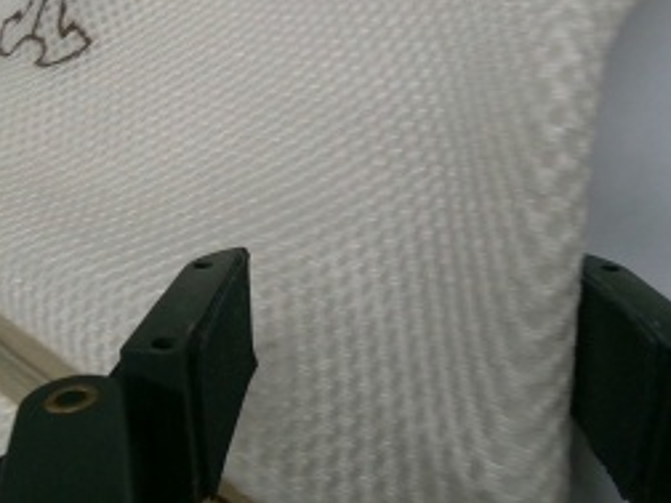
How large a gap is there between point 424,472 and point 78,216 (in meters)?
0.121

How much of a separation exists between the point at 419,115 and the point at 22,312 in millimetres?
109

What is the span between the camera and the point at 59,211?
0.165 meters

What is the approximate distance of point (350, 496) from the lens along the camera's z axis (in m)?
0.092

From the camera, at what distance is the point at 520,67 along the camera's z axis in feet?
0.368

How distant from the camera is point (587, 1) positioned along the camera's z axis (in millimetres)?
111

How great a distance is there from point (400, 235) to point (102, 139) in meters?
0.104

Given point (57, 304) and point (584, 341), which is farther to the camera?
point (57, 304)

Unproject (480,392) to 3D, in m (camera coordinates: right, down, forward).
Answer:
(0.024, 0.023, 0.093)

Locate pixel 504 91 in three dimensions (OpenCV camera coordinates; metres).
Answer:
(0.033, -0.031, 0.112)

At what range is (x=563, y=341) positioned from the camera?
0.089 meters

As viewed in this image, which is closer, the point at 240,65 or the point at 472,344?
the point at 472,344

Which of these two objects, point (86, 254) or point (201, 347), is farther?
point (86, 254)

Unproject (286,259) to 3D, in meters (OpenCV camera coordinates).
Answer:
(-0.011, 0.002, 0.124)

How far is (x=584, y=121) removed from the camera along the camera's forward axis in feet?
0.324

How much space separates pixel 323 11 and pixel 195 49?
41 mm

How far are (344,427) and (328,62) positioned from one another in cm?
9.2

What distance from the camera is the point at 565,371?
3.50 inches

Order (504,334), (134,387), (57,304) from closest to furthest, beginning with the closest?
1. (134,387)
2. (504,334)
3. (57,304)

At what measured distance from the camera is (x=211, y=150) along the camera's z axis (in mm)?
155

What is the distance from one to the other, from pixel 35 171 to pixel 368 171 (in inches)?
4.26

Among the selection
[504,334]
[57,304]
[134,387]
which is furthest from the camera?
[57,304]

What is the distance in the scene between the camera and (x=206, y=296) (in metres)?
0.084
